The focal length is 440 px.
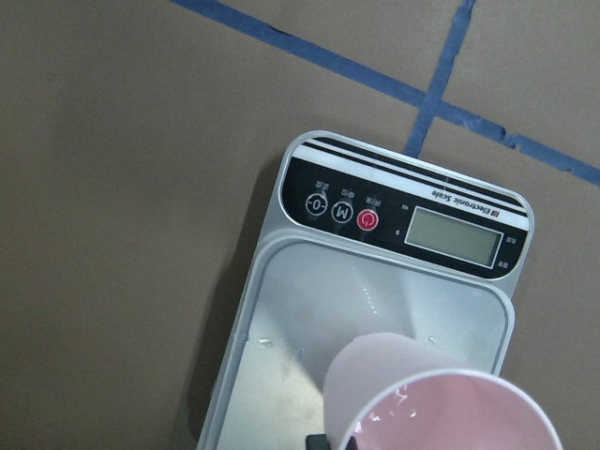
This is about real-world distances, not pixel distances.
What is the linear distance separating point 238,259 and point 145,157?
0.245 feet

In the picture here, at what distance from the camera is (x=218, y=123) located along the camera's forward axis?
0.784 ft

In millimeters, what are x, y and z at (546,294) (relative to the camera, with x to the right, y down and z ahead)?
(156, 43, 276)

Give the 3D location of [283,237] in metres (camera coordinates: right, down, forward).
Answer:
(-0.009, 0.005, 0.224)

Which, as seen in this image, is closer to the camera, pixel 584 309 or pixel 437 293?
pixel 437 293

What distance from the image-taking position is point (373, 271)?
0.230m

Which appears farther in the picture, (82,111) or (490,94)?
(490,94)

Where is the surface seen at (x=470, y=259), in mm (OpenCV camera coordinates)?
(95, 18, 245)

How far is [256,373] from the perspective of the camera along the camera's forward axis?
228 millimetres

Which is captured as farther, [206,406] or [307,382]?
[206,406]

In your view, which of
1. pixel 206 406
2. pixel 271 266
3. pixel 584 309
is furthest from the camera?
pixel 584 309

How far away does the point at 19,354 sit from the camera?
0.782ft

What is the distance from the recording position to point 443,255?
0.796 ft

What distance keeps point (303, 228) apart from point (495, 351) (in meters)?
0.126

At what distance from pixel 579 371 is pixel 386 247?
16.7 centimetres

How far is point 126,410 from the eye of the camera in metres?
0.249

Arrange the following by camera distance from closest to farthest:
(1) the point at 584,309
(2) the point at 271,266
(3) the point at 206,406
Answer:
(2) the point at 271,266, (3) the point at 206,406, (1) the point at 584,309

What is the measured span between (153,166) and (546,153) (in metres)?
0.232

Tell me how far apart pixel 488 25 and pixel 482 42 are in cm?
1.0

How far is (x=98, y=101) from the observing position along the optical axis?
23.0 centimetres

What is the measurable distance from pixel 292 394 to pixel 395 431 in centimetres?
5.5

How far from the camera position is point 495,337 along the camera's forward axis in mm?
239

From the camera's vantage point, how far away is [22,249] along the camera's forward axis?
23.3 cm
